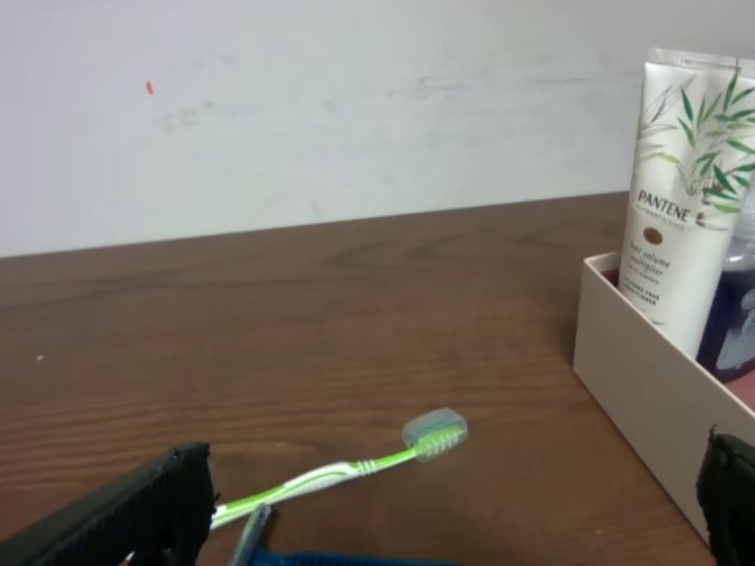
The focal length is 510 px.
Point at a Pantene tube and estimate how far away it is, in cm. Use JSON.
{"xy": [710, 99], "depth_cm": 24.3}
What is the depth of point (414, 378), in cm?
37.3
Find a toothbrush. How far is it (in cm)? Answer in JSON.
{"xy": [436, 431], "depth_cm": 31.7}
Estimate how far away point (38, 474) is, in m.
0.313
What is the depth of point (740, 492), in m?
0.073
